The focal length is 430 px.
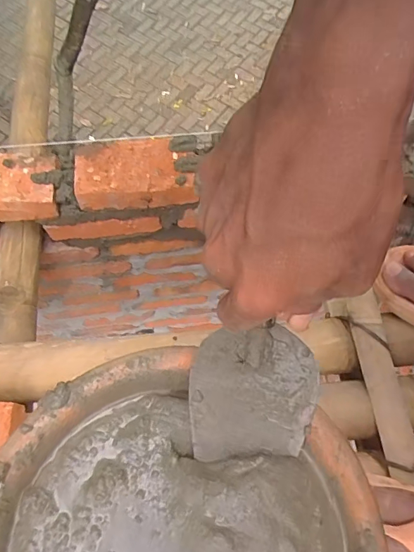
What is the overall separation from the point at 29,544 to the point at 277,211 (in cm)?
25.9

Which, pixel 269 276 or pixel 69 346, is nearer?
pixel 269 276

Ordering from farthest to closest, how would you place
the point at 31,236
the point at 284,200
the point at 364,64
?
the point at 31,236, the point at 284,200, the point at 364,64

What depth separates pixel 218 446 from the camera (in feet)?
1.01

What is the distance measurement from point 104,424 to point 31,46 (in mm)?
706

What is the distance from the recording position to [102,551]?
0.27 metres

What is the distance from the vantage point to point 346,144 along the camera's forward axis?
151 millimetres

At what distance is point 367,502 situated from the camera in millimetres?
274

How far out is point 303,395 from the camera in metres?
0.30

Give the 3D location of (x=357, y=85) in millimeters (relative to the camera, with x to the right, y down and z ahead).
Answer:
(50, -64, 143)

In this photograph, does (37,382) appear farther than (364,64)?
Yes

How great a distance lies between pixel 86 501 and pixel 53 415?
0.06 metres

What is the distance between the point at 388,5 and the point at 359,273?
0.10m

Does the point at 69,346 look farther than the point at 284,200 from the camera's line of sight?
Yes

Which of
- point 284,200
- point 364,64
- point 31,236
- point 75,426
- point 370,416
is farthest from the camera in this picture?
point 31,236

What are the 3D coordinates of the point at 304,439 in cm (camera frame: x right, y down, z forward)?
(6.9, 11.5, 30.0)

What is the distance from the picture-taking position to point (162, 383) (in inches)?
12.66

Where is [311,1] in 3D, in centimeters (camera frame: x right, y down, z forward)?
(3.9, -10.3, 16.1)

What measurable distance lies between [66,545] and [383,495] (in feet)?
0.89

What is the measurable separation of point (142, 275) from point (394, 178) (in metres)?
0.62

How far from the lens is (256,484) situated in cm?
28.4

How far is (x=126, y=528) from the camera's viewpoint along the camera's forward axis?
0.28 metres

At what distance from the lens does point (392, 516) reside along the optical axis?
1.211 ft
